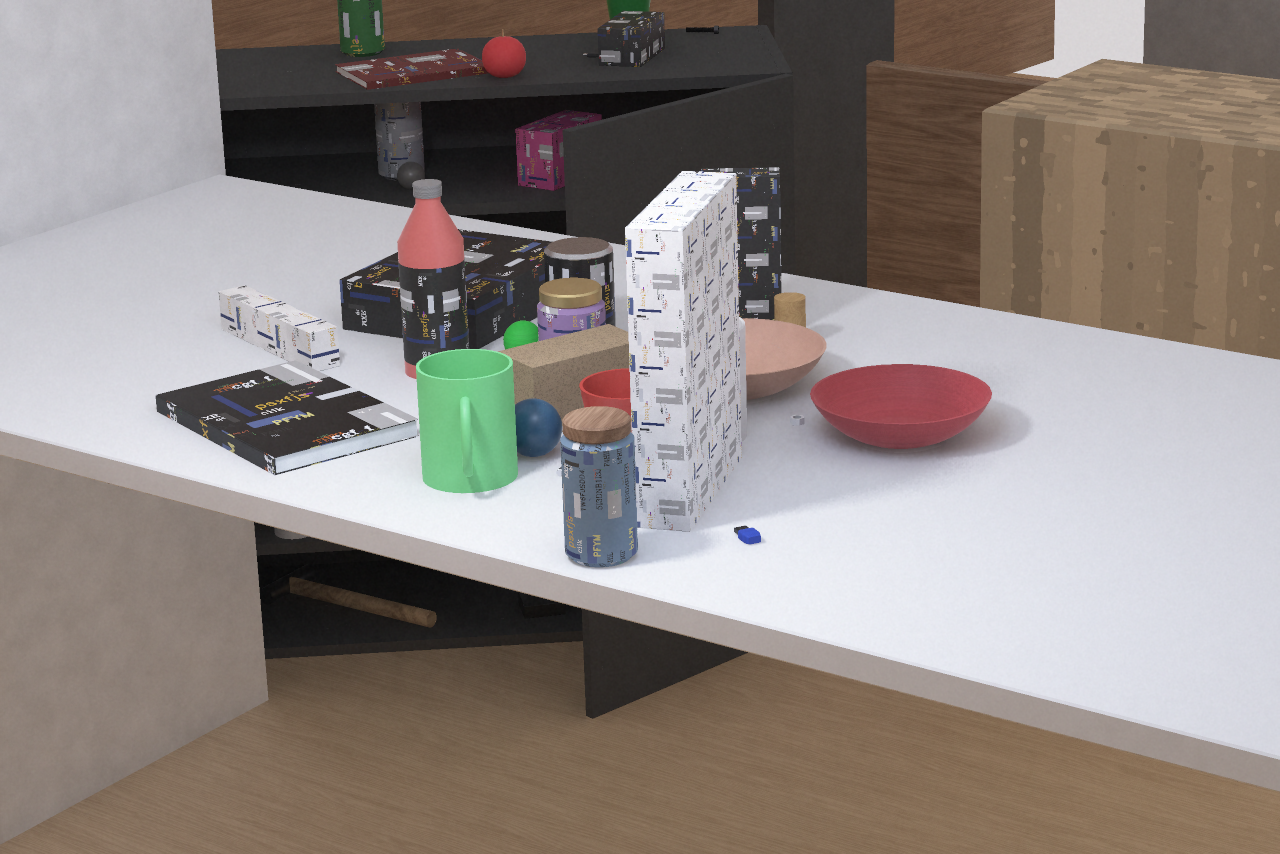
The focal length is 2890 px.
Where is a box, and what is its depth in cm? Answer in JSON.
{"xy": [279, 328], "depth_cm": 309.4}
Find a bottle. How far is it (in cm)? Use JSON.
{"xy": [431, 279], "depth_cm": 298.4}
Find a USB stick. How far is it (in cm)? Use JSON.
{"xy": [748, 534], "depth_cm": 257.3}
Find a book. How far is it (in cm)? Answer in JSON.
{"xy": [286, 417], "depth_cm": 287.3}
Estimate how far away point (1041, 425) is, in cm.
284.0
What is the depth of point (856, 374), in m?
2.885
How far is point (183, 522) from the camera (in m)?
3.904
